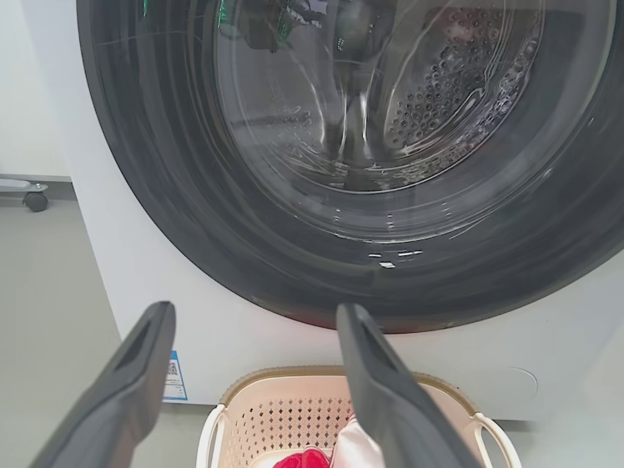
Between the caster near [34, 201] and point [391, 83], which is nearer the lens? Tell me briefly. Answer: Point [391, 83] is the nearer one.
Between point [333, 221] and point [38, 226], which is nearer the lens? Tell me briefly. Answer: Point [333, 221] is the nearer one.
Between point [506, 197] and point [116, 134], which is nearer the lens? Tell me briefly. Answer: Point [116, 134] is the nearer one.
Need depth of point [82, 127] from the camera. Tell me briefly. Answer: 34.2 cm, roughly.
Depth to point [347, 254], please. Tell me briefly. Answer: Depth: 39.0 cm.
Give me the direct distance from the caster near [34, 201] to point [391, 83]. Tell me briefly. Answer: Estimated: 104.8 cm.
